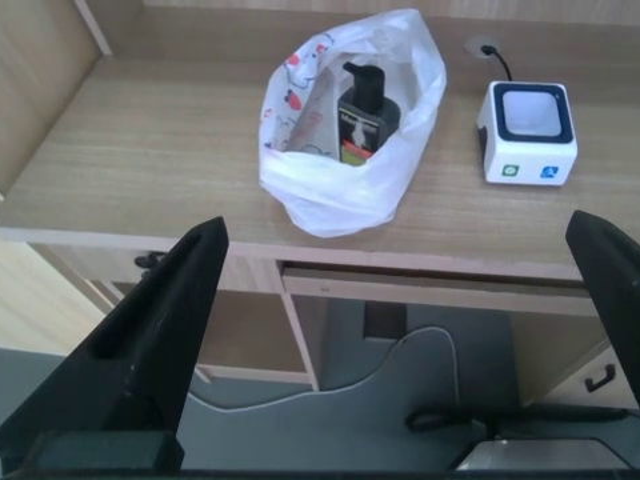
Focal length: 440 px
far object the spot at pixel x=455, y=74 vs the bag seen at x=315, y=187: The spot at pixel x=455, y=74
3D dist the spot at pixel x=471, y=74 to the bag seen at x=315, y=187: 0.360 metres
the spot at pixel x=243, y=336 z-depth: 1.063 metres
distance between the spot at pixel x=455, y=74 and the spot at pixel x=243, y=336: 0.736 metres
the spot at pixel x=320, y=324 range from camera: 1.015 metres
